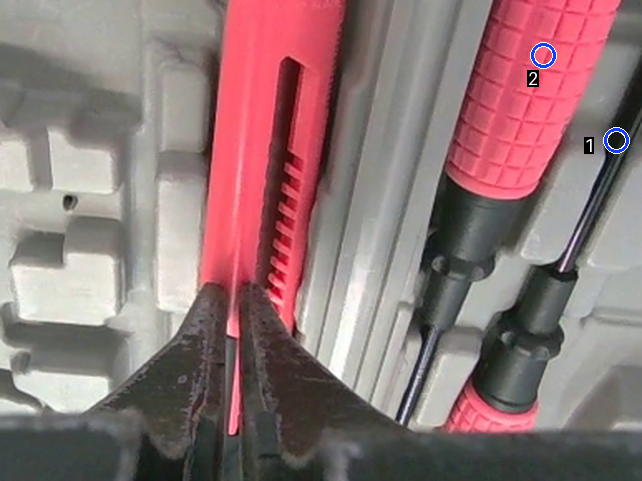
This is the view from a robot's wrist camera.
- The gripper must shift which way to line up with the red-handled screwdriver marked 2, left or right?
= right
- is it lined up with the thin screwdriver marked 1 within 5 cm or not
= no
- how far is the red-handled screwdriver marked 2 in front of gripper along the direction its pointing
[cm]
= 1.2
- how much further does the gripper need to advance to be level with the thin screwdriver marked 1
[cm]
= 1.3
